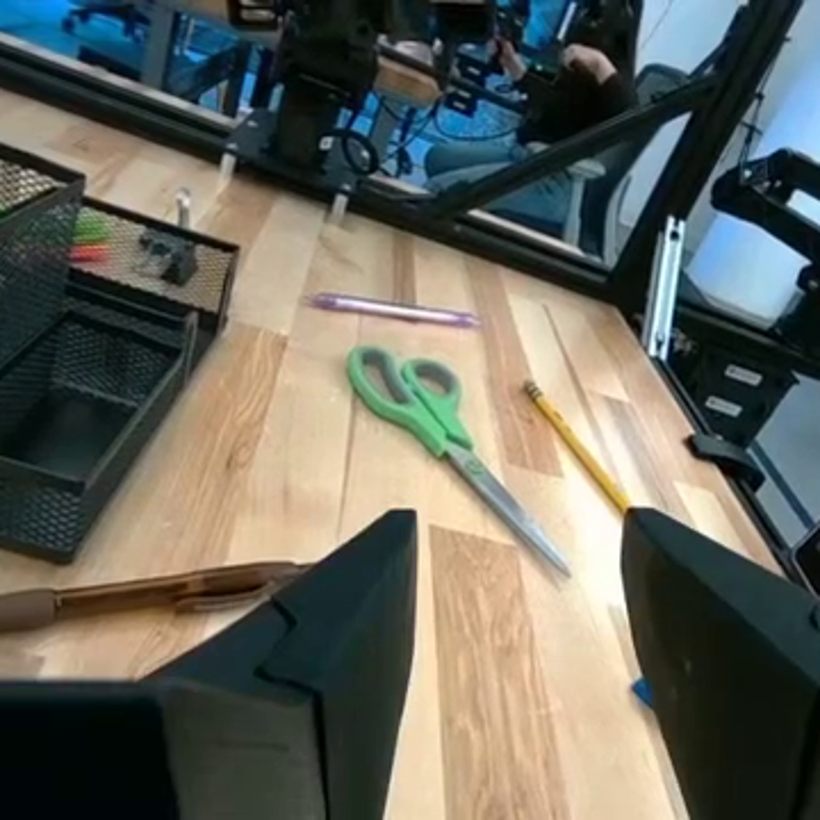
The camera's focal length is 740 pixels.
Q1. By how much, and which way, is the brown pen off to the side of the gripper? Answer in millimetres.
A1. left by 101

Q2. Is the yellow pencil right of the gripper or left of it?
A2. right

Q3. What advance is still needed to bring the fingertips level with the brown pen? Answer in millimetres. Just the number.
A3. 140

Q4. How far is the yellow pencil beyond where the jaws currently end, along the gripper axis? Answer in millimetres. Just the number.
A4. 402

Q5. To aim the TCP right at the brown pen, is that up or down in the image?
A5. down

